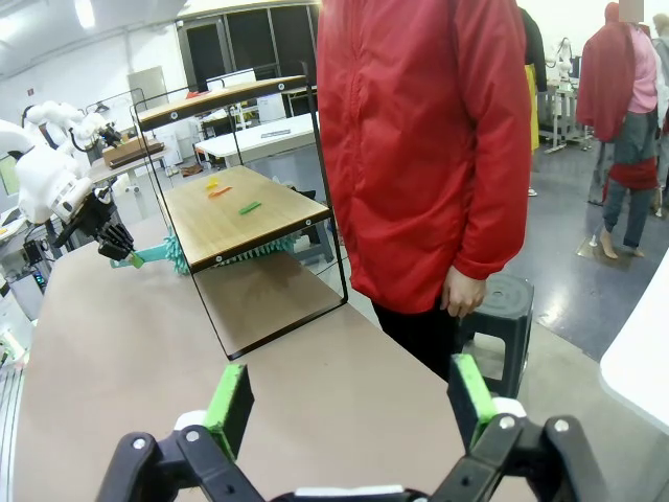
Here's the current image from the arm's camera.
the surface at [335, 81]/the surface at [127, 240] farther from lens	surface at [127, 240]
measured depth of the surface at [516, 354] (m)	1.114
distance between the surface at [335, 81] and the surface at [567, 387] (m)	1.327
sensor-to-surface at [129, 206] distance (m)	3.195
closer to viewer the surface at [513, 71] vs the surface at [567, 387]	surface at [513, 71]
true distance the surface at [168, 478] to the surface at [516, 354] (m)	1.236
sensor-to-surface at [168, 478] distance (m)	0.089
